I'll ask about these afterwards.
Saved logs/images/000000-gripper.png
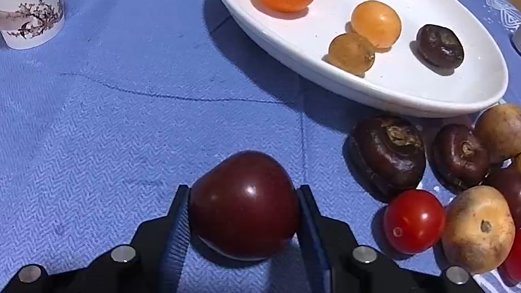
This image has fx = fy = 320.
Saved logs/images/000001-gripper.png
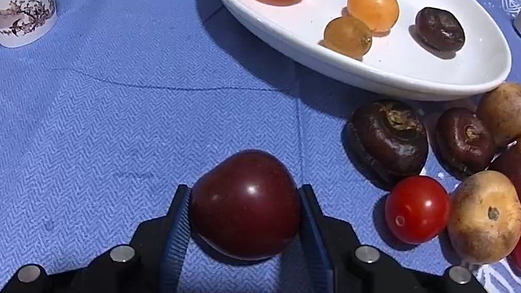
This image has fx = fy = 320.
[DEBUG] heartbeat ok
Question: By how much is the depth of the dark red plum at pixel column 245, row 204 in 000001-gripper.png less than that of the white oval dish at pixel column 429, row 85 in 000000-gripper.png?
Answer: 10.6 cm

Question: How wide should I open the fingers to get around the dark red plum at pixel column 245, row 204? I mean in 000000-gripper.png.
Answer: 3.8 cm

